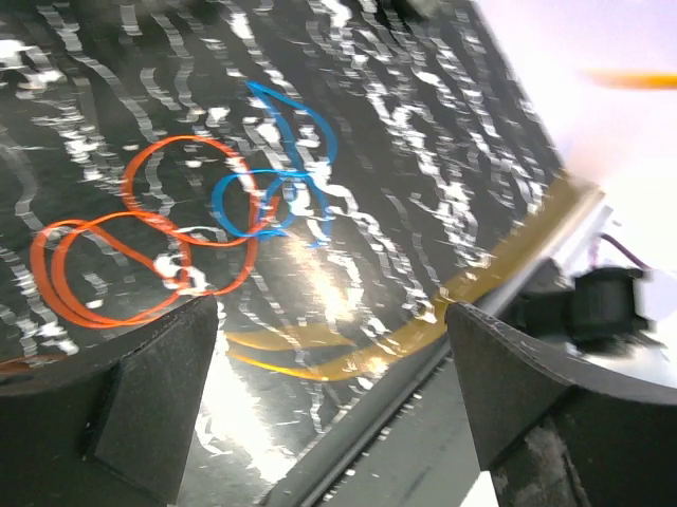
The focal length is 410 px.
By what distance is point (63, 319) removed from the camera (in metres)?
0.28

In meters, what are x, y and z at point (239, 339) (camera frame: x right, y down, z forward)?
(-0.083, 0.068, 0.340)

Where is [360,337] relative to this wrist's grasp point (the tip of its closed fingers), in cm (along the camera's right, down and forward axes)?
(2.1, 5.8, 24.8)

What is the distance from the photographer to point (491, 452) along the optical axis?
11.0 centimetres

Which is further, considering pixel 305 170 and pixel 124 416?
pixel 305 170

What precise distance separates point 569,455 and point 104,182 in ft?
1.11

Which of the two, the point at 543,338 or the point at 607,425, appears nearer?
the point at 607,425

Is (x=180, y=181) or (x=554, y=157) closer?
(x=180, y=181)

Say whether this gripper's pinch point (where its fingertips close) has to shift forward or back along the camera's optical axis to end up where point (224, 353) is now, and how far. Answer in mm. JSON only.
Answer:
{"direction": "forward", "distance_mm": 183}

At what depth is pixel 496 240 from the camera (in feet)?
1.72

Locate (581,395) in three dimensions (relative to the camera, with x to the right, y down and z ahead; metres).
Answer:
(0.043, 0.025, 0.072)

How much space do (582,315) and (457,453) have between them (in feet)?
0.63

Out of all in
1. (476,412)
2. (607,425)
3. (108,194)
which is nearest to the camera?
(607,425)

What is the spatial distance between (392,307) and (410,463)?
15.0 cm

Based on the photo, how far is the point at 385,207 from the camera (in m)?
0.44

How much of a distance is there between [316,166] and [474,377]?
319 mm

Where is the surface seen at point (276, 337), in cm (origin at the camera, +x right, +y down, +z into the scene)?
(-5.5, 6.9, 35.6)

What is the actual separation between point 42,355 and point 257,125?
0.827ft

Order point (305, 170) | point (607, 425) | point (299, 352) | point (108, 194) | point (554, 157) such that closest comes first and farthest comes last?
point (607, 425) → point (108, 194) → point (299, 352) → point (305, 170) → point (554, 157)

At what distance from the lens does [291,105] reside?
409 mm

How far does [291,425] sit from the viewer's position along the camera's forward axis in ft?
1.14

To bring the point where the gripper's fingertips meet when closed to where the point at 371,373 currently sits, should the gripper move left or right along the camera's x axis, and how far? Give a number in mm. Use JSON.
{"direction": "right", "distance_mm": 32}

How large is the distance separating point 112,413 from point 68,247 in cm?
26.6

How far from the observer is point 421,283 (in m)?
0.45

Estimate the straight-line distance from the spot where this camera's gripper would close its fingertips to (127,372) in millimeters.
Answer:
79

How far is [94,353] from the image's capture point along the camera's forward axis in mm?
89

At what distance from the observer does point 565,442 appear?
77mm
